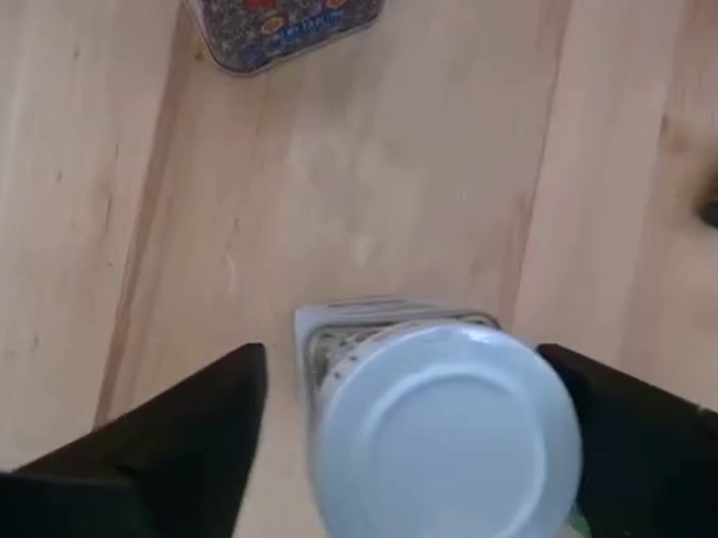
Euclidean distance pixel [671, 386] to the white lid seen at [447, 447] (millimetres):
166
estimated 3D distance, pixel [700, 112] to pixel [501, 200] (millimetres):
93
point-to-point distance pixel [172, 62]–pixel [586, 412] (millimetres):
166
Euclidean pixel [658, 429]–pixel [344, 475] (millimetres):
44
camera-to-pixel [586, 412] distance (millimetres):
86
